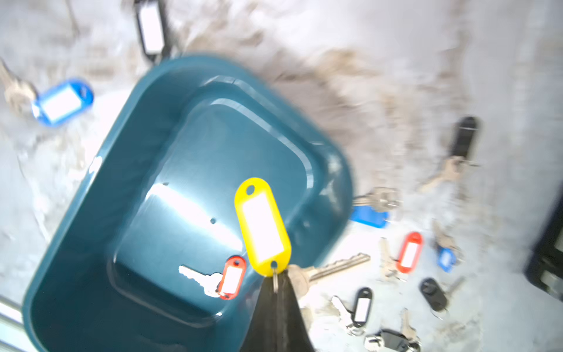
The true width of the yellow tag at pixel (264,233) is 2.0 cm.
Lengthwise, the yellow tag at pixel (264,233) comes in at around 3.9 cm.
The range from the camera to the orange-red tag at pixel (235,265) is 21.2 cm.
